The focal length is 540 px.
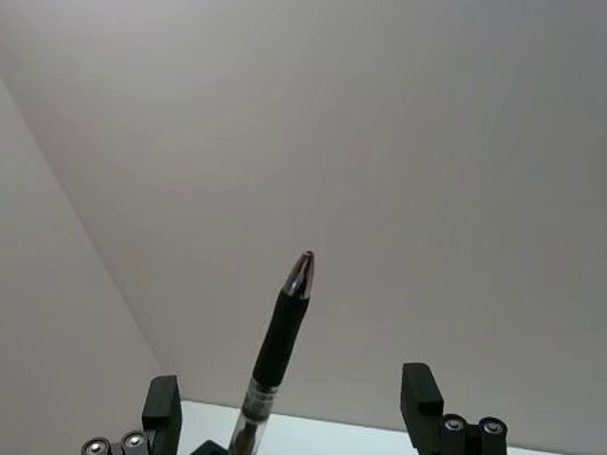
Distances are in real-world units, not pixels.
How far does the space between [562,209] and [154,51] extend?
0.462m

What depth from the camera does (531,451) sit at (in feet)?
1.836

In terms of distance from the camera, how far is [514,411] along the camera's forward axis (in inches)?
21.63

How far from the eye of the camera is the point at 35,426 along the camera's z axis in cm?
84.6

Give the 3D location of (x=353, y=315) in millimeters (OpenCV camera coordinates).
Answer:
(56, 101, 626)

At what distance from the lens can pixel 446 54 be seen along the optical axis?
42.3 centimetres

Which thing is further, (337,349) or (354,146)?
(337,349)

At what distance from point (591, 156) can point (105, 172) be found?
66.2cm

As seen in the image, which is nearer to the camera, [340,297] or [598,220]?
[598,220]

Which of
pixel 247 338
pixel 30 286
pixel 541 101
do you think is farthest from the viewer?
pixel 30 286

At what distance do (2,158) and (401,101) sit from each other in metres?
0.700

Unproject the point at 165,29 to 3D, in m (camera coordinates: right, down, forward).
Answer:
(-0.153, -0.220, 0.594)

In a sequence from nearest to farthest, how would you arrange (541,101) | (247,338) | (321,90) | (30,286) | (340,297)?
(541,101), (321,90), (340,297), (247,338), (30,286)

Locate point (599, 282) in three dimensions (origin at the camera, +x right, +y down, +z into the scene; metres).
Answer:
(0.233, 0.043, 0.436)

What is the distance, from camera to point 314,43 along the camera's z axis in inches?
19.27

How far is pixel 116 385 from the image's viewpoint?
95.8 cm

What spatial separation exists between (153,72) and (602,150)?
0.482m

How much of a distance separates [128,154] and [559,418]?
611 millimetres

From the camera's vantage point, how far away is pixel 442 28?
1.364ft

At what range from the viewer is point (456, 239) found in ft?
1.630

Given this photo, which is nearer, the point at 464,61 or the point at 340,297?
the point at 464,61

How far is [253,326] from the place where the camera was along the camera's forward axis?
76.0 cm

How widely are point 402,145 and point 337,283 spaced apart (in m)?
0.197
